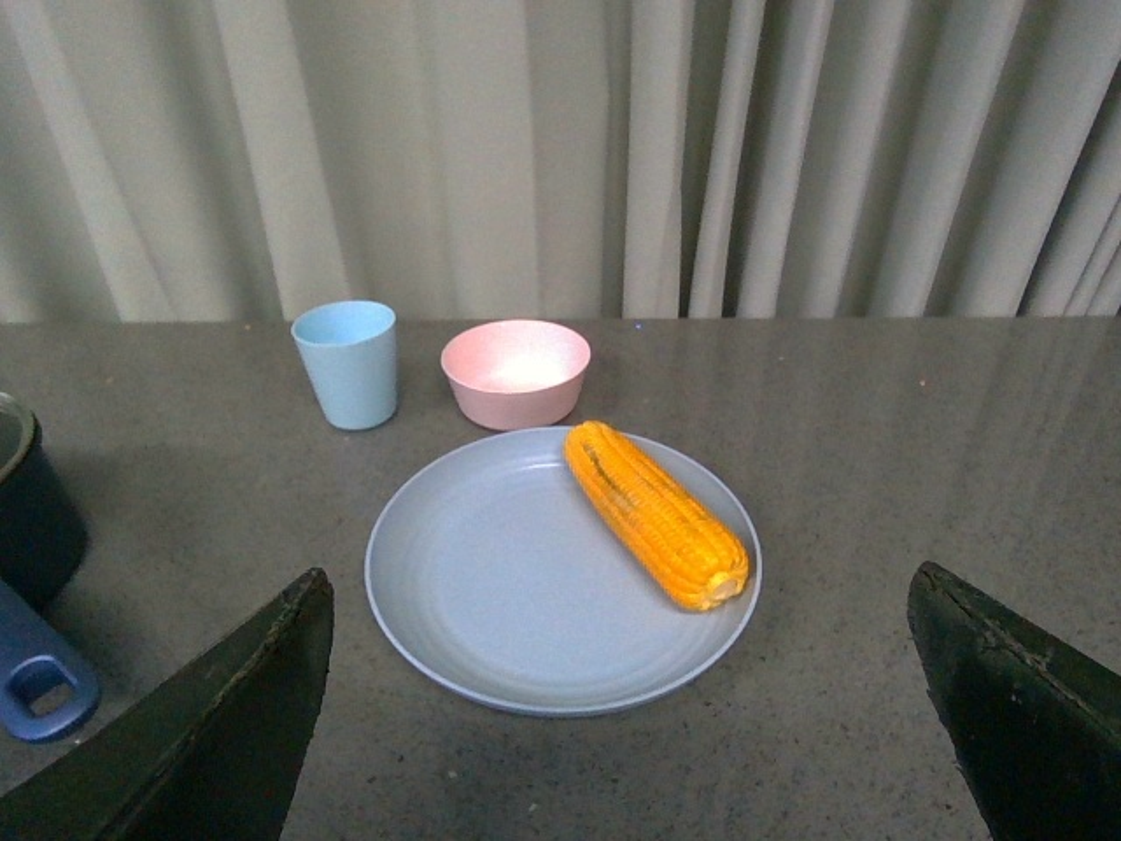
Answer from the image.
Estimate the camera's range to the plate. 0.400m, roughly.
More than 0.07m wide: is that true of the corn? No
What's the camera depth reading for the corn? I'd estimate 0.399m.
